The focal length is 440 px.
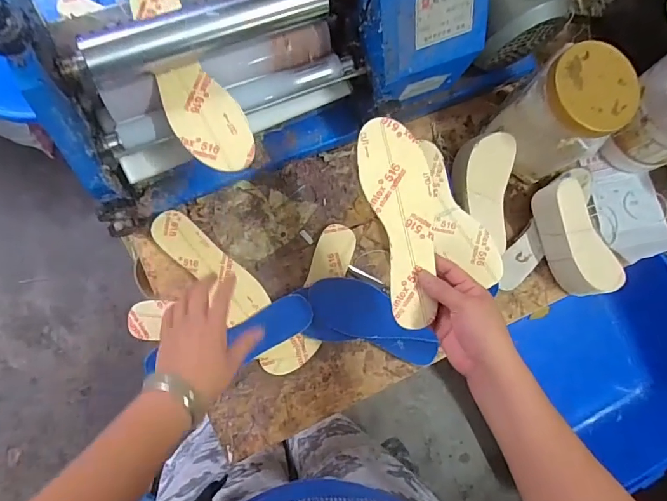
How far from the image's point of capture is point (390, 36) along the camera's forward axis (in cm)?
49.0

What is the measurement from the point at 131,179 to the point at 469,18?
17.60 inches

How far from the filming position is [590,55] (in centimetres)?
55.9

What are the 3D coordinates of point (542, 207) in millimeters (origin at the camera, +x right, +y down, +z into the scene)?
(312, -64, 656)

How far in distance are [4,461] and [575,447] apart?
4.443ft

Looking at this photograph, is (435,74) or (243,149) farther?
(435,74)

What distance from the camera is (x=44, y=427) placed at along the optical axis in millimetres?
1171

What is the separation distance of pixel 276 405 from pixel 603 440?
1.187m

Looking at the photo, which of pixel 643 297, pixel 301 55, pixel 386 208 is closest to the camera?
pixel 386 208

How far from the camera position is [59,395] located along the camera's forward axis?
47.17 inches

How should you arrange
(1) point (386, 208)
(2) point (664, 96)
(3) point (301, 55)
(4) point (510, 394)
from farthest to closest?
(2) point (664, 96)
(3) point (301, 55)
(1) point (386, 208)
(4) point (510, 394)

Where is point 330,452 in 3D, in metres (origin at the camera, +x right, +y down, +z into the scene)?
(-0.004, 0.305, 0.658)

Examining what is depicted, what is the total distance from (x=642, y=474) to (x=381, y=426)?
745 mm

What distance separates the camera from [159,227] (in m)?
0.605

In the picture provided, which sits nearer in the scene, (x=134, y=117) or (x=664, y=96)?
(x=134, y=117)

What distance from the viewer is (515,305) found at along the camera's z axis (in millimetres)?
681

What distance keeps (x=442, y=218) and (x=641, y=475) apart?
3.888 feet

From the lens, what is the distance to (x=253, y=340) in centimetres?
51.1

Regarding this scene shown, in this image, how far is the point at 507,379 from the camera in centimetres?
41.4

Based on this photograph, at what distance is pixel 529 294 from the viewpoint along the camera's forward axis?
0.686 metres

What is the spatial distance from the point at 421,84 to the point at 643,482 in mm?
1275

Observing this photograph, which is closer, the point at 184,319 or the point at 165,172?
the point at 184,319

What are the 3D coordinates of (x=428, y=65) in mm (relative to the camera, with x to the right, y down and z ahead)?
(119, -231, 559)
